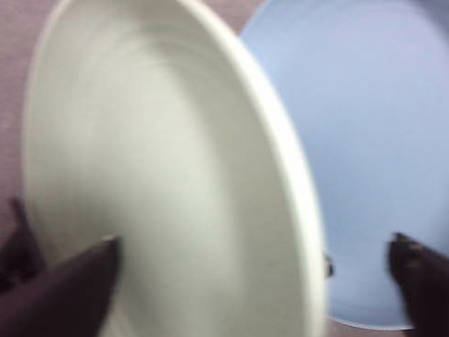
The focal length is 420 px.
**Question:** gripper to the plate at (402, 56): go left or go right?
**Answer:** right

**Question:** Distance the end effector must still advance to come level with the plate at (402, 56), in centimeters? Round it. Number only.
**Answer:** 12

